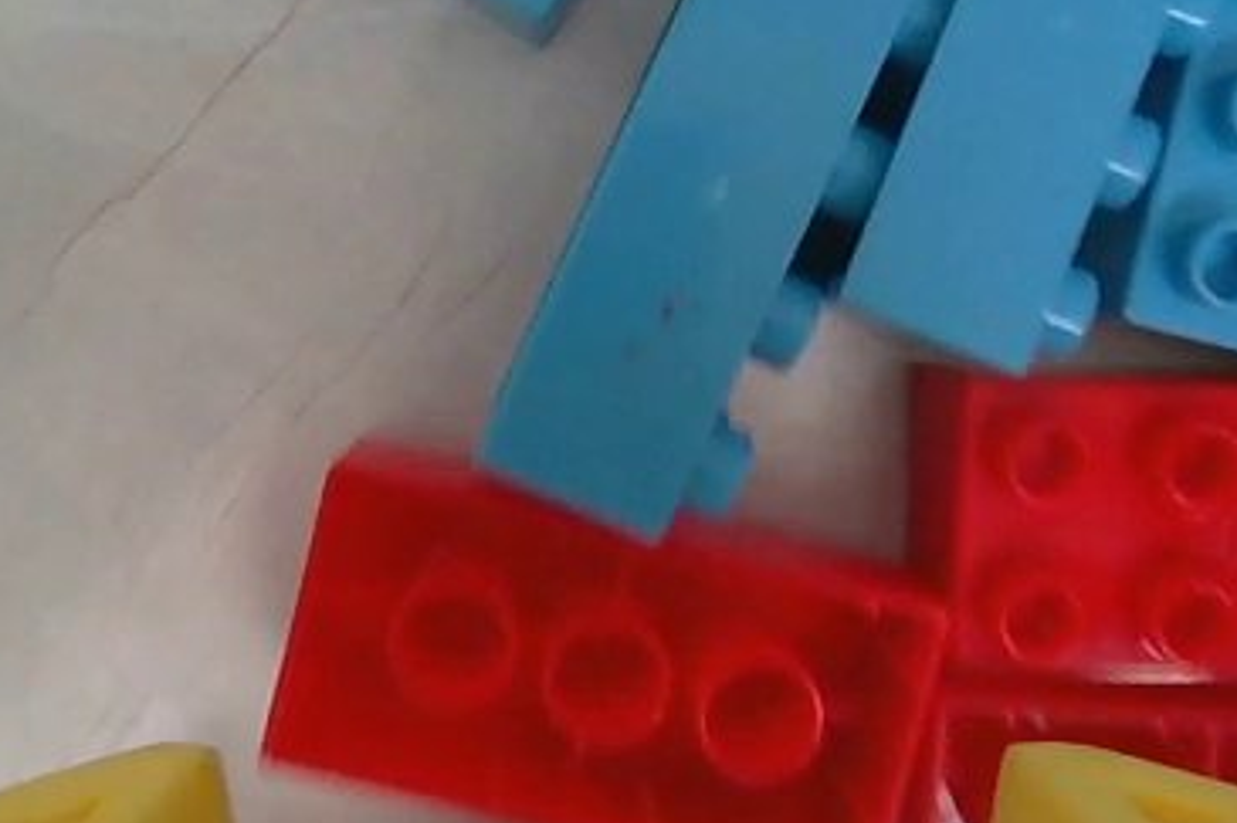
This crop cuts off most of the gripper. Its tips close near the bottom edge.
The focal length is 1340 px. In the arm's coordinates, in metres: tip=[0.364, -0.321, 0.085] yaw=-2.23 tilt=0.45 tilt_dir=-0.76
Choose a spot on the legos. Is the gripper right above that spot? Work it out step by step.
Legos: at (604, 665)
Going straight down, the gripper lands at: (589, 660)
Error right in the image ≈ 0.001 m
Error up in the image ≈ 0.000 m
Image right, in the arm's axes = (cos(yaw), sin(yaw)) = (cos(-2.23), sin(-2.23)) = (-0.612, -0.790)
Image up, in the arm's axes = (-sin(yaw), cos(yaw)) = (0.790, -0.612)
Move = error right * image right + error up * image up = 0.001 * (-0.612, -0.790) + 0.000 * (0.790, -0.612) = (-0.001, -0.001) m
Target = tip + move = (0.364, -0.321) + (-0.001, -0.001) = (0.363, -0.322) m
Distance to move = sqrt((-0.001)^2 + (-0.001)^2) = 0.001 m
Lined up (within 0.02 m)? 0.001 < 0.02, so yes
